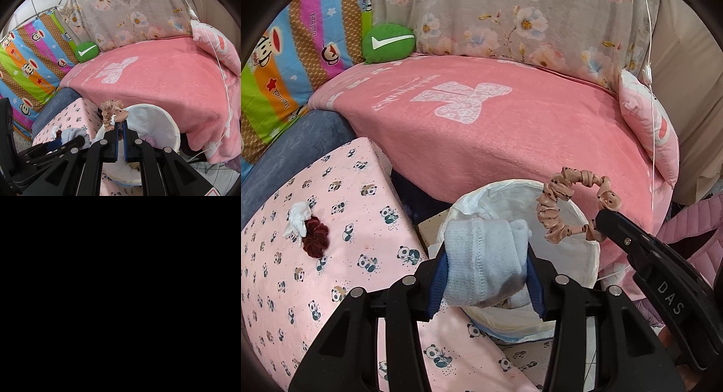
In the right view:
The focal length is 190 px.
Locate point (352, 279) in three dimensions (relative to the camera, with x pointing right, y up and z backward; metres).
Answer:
(-0.198, -0.120, -0.202)

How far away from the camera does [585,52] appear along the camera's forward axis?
0.53m

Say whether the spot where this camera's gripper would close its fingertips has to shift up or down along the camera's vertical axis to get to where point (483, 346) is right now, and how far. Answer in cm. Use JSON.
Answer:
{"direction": "down", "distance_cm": 15.1}

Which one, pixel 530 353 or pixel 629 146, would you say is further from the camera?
pixel 629 146

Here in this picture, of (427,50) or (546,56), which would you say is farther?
(427,50)

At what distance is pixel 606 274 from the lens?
0.38m

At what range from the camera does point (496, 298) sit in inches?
3.68

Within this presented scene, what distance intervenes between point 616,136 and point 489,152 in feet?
1.26

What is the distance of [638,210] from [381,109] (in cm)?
66.2

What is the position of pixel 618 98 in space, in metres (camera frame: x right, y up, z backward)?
(0.609, 0.459, -0.604)

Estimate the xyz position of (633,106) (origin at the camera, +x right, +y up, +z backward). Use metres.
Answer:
(0.414, 0.257, -0.350)

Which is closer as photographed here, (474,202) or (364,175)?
(474,202)

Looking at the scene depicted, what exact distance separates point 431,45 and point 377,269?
1158 mm

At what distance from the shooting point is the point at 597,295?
6.1 cm

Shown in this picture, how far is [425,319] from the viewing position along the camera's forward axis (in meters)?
0.06

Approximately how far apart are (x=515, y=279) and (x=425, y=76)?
0.71 metres

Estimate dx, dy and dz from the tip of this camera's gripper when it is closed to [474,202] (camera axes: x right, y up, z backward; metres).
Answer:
(-0.018, 0.028, -0.151)

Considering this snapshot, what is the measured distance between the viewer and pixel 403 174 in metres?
0.53

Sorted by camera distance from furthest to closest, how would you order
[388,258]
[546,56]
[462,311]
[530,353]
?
[546,56] → [530,353] → [388,258] → [462,311]

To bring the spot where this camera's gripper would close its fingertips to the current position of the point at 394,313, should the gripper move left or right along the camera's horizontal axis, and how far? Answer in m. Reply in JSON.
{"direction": "left", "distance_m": 0.034}

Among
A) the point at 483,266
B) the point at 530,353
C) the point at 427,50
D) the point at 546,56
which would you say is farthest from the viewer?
the point at 427,50

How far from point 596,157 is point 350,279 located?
0.51 meters

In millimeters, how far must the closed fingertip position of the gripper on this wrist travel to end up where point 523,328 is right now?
139

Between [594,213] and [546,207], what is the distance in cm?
23.7

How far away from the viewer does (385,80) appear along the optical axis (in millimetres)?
533

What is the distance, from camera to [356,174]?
0.32 meters

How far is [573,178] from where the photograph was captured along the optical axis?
0.14 m
